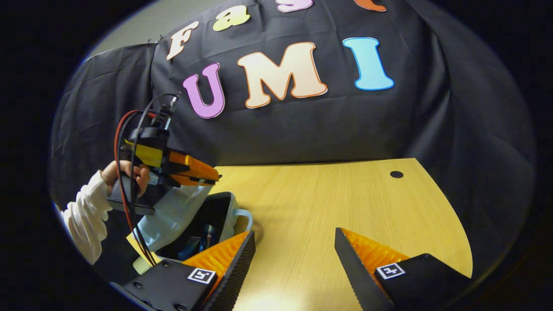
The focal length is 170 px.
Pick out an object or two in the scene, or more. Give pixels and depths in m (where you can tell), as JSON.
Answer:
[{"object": "pale blue suitcase", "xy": [199, 219], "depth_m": 0.491}, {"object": "base handle", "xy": [245, 219]}, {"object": "bare wooden table", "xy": [354, 205], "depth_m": 0.447}]

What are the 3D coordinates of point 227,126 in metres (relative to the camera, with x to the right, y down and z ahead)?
(-0.279, -0.187, 0.881)

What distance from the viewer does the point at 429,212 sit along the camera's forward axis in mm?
286

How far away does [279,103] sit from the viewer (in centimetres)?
74.0

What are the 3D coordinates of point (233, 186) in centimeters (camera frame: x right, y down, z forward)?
(-20.8, 16.6, 74.8)

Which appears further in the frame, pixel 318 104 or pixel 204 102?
pixel 204 102

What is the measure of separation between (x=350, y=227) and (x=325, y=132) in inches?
19.35

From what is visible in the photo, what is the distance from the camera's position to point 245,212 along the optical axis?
1.505 ft

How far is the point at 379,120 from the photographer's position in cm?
60.9

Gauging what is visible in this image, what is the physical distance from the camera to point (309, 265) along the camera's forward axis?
28.8cm

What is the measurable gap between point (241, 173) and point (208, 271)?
0.82 meters

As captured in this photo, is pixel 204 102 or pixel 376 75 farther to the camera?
pixel 204 102

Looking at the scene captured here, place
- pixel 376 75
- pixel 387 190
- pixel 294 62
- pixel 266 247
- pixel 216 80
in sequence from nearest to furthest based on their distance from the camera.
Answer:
pixel 266 247
pixel 387 190
pixel 376 75
pixel 294 62
pixel 216 80

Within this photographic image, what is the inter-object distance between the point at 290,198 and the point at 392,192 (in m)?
0.37

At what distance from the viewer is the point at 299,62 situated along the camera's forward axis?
2.117 feet

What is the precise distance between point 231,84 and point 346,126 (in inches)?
24.94

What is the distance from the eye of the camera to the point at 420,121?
0.53 meters

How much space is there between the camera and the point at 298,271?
0.28 metres
